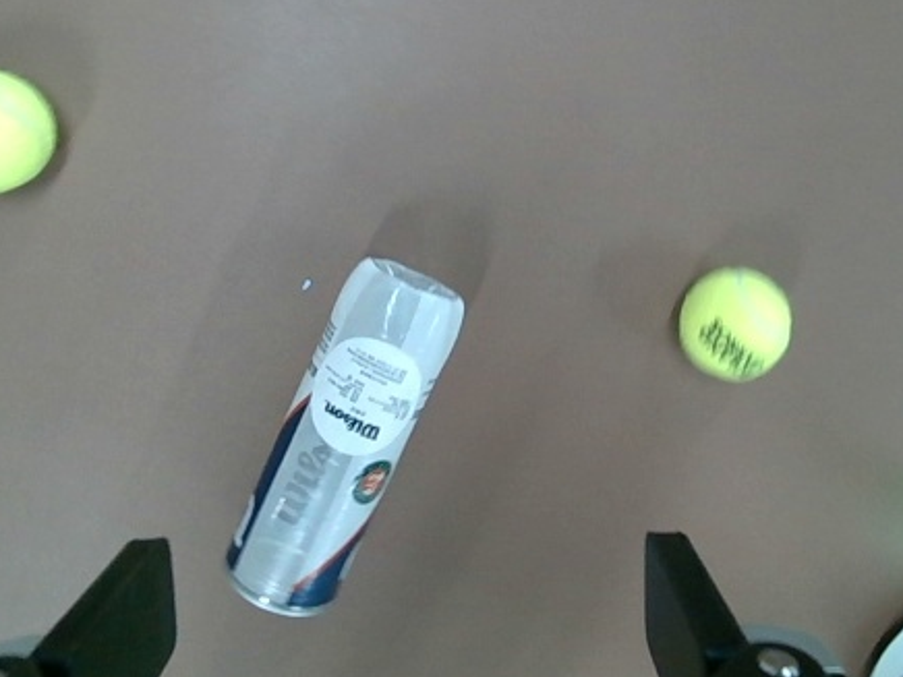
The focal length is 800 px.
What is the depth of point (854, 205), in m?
0.547
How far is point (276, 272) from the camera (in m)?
0.508
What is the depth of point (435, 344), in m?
0.466
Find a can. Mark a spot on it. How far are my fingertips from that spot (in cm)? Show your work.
Where the fingertips would meet: pixel (409, 547), depth ≈ 16.4 cm
Can: pixel (396, 319), depth ≈ 45.7 cm
Ahead = object depth − fingertip depth = 45.7 − 16.4 = 29.3 cm
Right of the fingertips ≈ -2.7 cm
Down from the fingertips ≈ -2.3 cm
Straight-line distance = √(ahead² + right² + down²) = √(29.3² + (-2.7)² + (-2.3)²) = 29.5 cm
